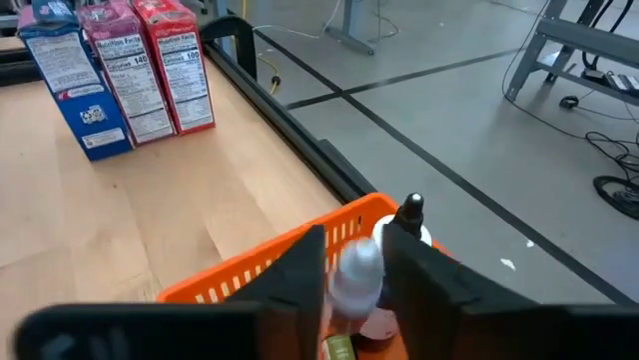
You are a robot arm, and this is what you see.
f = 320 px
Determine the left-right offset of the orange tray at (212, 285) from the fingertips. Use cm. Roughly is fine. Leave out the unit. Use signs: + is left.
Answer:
7
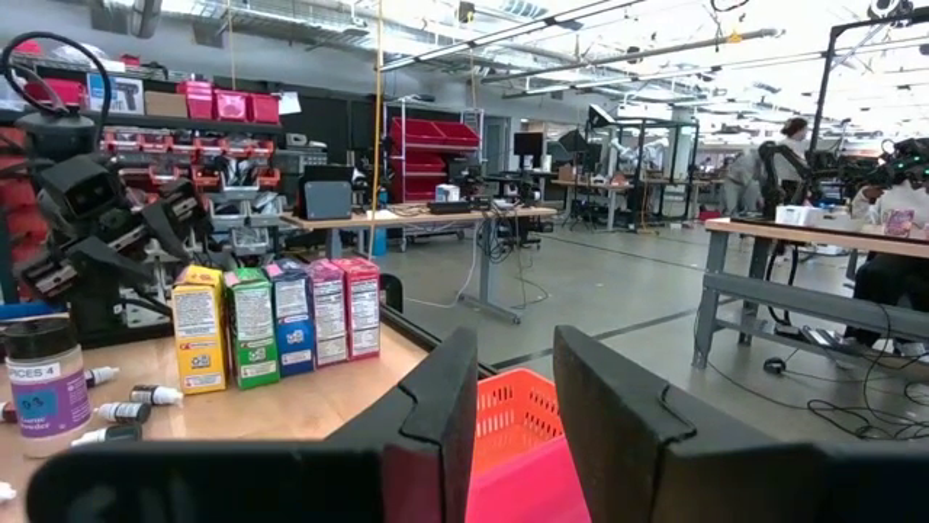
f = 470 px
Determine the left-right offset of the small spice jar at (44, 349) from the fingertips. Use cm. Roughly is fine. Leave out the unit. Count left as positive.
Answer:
35
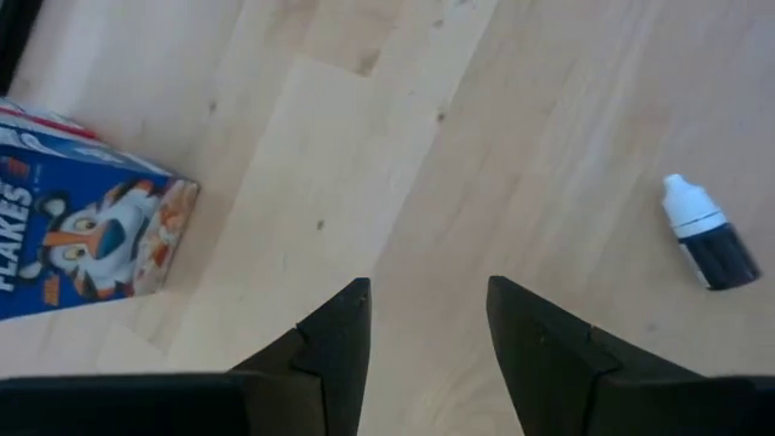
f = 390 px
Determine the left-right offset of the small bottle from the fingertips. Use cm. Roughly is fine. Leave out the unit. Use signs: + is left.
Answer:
-12
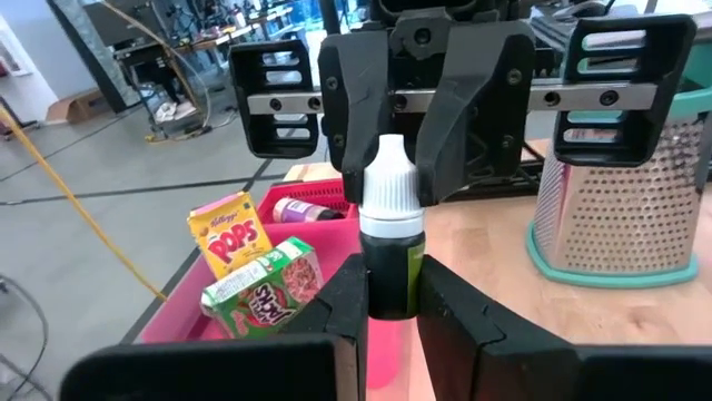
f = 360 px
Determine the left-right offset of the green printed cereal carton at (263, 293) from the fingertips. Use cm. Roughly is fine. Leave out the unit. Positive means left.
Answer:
11
